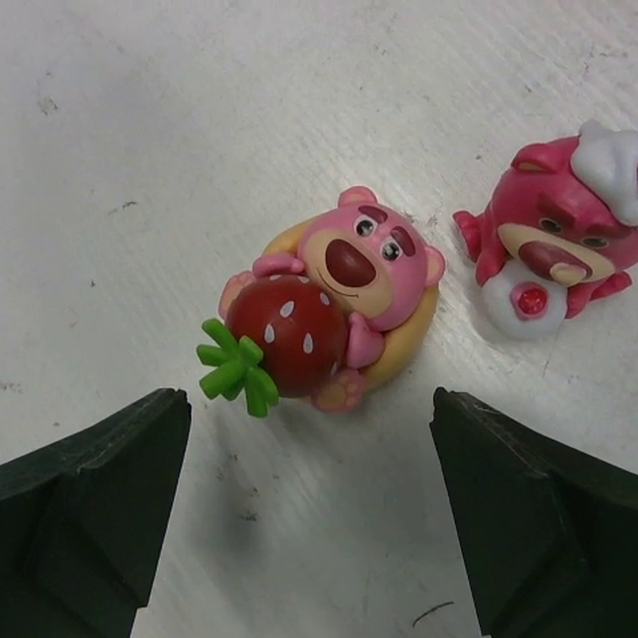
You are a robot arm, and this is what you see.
1. In an unaltered print of this photo, which half, left or right, should you tell a friend to check for the cream-and-strawberry cap at (x=616, y=169)? Return JSON.
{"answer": "right"}
2. Which direction, left or right, should a viewer glance to move from the cream-and-strawberry cap at (x=616, y=169) over to the strawberry at (x=336, y=313) in this picture? Return JSON.
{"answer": "left"}
